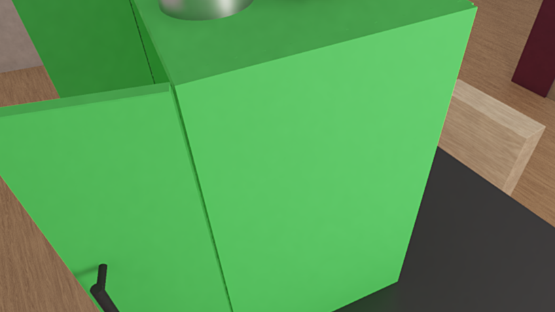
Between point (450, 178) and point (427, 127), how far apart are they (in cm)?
44.9

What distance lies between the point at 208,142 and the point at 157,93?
0.211ft

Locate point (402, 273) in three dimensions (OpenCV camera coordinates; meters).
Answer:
(0.210, 0.198, 0.693)

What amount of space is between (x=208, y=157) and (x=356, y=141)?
152 millimetres

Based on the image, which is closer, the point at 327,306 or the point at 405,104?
the point at 405,104

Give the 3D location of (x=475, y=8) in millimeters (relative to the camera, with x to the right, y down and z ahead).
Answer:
(174, -130, 361)

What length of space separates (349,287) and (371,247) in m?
0.090

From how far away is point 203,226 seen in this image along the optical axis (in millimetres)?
392

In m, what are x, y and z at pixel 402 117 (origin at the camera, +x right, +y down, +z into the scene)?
(0.126, -0.039, 0.416)

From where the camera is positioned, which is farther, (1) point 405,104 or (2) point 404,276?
(2) point 404,276

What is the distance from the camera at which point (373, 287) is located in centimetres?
66.0

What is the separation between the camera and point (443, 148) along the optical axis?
1.801 m

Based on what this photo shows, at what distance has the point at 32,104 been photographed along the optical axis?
0.284 metres

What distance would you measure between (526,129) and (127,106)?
5.064 feet

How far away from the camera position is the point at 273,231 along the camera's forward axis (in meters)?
0.451

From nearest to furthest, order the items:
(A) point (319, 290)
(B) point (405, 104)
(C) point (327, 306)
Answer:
(B) point (405, 104), (A) point (319, 290), (C) point (327, 306)

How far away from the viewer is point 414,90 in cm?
39.8

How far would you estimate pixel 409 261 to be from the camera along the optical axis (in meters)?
0.709

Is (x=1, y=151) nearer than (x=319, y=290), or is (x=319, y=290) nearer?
(x=1, y=151)

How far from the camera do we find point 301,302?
1.930 feet

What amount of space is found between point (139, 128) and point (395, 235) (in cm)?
40.1

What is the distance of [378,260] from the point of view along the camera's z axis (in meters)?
0.604

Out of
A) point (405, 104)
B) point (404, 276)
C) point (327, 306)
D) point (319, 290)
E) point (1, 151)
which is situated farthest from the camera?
point (404, 276)
